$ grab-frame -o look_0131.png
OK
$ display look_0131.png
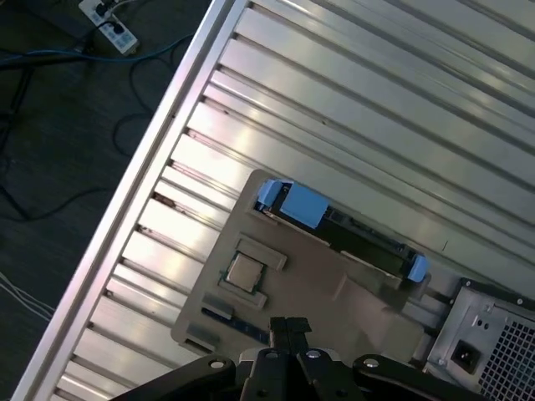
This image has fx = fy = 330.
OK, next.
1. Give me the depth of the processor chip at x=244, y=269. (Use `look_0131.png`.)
350 millimeters
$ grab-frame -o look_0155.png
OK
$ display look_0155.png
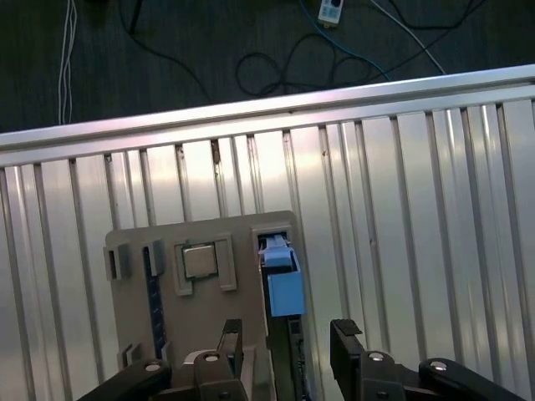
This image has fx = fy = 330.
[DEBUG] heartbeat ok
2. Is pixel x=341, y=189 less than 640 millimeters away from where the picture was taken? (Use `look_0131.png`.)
yep
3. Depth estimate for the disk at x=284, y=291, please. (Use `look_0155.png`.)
205 millimeters
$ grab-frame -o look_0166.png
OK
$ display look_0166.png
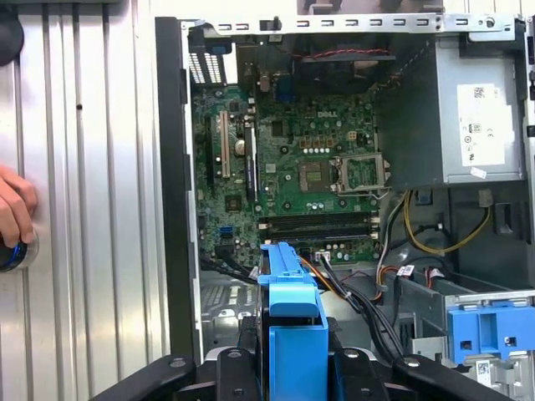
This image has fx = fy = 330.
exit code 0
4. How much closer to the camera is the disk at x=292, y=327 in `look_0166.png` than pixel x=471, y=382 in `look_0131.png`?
195 millimeters
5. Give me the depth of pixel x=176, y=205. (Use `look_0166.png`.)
282 millimeters
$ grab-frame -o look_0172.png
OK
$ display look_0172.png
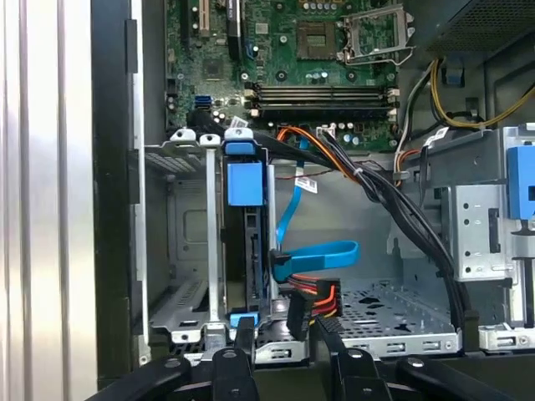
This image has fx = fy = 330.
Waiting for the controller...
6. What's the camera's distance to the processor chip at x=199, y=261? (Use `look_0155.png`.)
347 millimeters
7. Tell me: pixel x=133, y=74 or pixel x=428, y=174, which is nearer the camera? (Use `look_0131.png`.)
pixel x=428, y=174
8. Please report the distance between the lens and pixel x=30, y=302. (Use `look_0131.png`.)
1187 millimeters
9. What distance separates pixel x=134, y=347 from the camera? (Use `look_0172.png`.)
187 millimeters
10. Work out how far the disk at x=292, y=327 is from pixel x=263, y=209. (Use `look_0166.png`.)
328 millimeters
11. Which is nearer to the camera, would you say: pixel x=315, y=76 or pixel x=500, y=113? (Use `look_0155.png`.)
pixel x=500, y=113
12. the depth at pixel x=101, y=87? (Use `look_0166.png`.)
453 millimeters
